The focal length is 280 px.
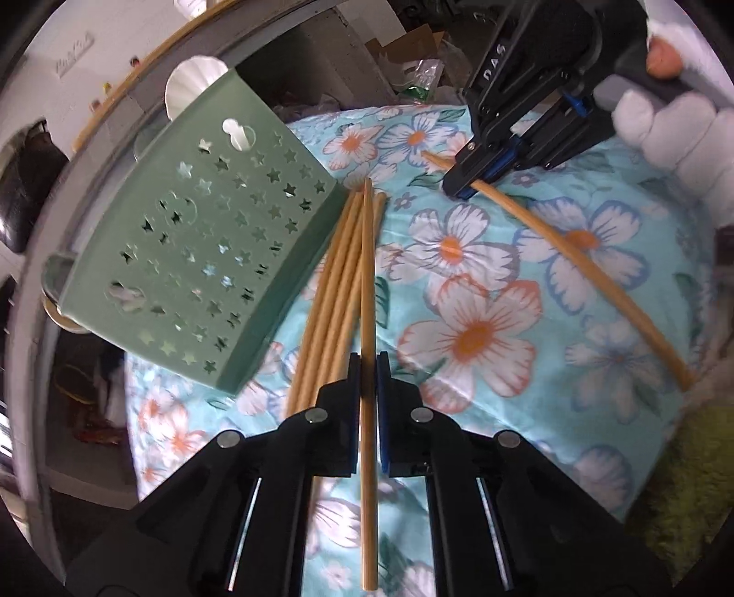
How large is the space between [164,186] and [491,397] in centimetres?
20.3

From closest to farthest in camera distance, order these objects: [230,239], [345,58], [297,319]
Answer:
[230,239], [297,319], [345,58]

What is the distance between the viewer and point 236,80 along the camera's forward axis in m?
0.130

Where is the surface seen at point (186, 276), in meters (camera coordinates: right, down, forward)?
(-0.112, -0.010, 0.147)

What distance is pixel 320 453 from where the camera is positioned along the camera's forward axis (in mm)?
68

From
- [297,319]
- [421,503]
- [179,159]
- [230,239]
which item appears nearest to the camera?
[421,503]

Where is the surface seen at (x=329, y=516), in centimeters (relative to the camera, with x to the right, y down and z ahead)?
(-2.1, 11.7, 11.1)

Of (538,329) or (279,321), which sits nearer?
(538,329)

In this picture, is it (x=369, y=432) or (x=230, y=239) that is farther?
(x=230, y=239)

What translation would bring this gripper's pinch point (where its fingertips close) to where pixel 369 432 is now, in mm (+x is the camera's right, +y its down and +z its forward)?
(0, 22, -25)

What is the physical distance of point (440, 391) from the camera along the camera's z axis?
121 mm

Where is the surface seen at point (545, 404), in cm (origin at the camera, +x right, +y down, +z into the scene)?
(7.1, 4.5, 9.1)

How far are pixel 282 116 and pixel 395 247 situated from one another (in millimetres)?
701

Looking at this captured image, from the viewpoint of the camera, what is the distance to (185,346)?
0.502 feet

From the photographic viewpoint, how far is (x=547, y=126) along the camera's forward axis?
0.121m

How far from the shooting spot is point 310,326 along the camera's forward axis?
0.172 m

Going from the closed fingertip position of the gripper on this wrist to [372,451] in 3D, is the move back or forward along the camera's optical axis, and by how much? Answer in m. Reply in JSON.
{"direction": "back", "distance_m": 0.029}

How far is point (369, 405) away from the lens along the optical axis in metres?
0.110

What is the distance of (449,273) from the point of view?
0.493 ft

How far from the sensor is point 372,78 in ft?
1.908

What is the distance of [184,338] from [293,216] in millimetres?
113

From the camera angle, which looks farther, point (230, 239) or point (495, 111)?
point (230, 239)

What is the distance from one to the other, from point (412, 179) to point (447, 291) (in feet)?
0.332

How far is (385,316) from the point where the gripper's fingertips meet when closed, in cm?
3.6

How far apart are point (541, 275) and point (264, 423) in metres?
0.182

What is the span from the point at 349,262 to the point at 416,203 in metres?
0.062

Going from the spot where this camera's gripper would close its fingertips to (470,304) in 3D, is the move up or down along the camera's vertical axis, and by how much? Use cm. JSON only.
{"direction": "up", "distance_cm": 2.9}
